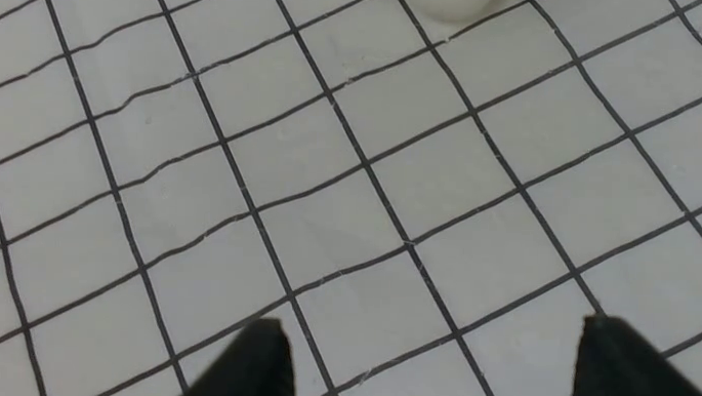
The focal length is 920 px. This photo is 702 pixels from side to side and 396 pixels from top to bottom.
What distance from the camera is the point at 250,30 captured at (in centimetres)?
41.2

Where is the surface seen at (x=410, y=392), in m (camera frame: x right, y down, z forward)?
(0.021, 0.068, 0.326)

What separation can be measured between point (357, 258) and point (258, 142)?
0.07 metres

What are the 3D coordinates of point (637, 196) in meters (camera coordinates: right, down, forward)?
(0.108, 0.000, 0.343)

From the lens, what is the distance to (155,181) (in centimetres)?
38.5

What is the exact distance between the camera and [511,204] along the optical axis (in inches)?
13.81

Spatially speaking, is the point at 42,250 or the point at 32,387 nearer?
the point at 32,387

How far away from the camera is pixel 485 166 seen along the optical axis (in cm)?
36.0

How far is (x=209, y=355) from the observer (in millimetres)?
346

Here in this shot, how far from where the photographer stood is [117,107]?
0.41 m

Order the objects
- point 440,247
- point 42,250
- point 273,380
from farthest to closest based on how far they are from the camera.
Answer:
point 42,250, point 440,247, point 273,380

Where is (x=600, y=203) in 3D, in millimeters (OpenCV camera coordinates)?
(94, 2, 344)

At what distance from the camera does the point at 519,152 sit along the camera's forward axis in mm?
360

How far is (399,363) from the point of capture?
33.1 centimetres

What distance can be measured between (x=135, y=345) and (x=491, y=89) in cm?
17.0

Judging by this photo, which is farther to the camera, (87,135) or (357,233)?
(87,135)

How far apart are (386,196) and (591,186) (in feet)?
0.26

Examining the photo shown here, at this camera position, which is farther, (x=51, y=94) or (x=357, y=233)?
(x=51, y=94)

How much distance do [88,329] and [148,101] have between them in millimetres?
102

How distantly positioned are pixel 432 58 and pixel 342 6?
2.01 inches

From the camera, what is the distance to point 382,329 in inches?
13.28

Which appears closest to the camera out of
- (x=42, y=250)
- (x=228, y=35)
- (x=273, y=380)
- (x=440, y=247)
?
(x=273, y=380)

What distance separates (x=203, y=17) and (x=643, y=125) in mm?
199
